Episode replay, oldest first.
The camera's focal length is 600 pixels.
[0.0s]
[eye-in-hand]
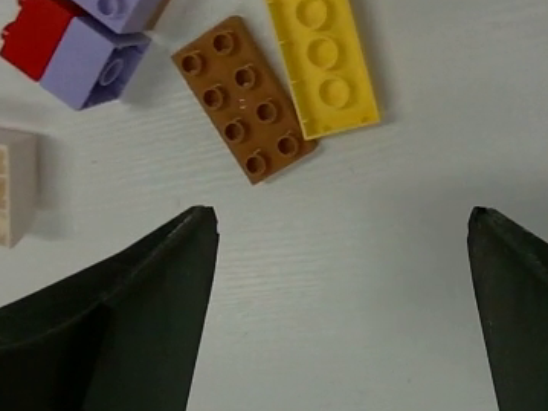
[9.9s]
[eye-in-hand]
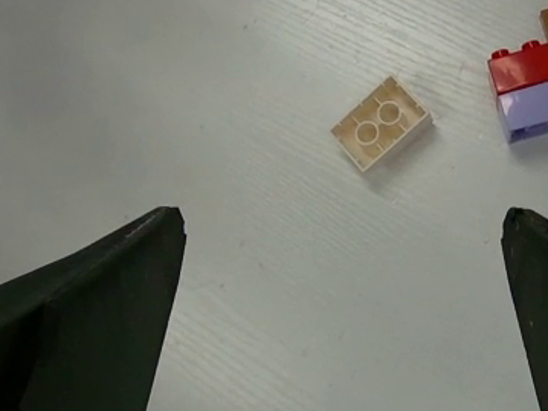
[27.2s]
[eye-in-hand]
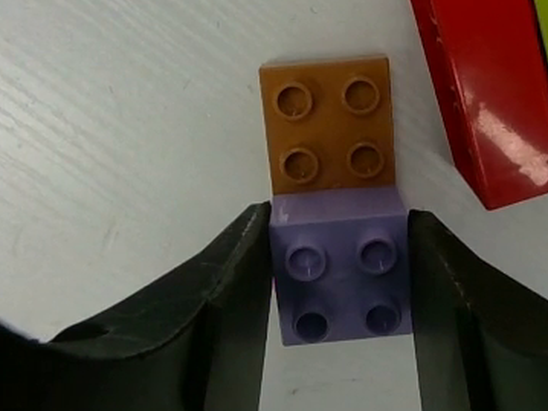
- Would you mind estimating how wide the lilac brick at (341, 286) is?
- 3.0 cm
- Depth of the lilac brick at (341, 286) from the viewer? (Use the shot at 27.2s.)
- I'd say 13.5 cm.
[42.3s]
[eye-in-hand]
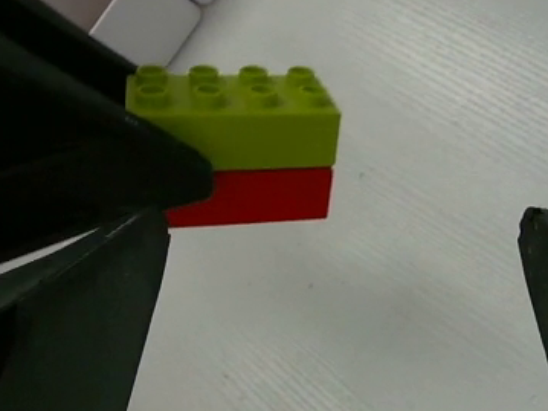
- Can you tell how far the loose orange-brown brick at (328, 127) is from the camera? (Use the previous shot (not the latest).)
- It's roughly 14.7 cm from the lens.
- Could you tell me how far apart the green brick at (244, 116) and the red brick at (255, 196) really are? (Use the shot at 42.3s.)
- Around 2.8 cm.
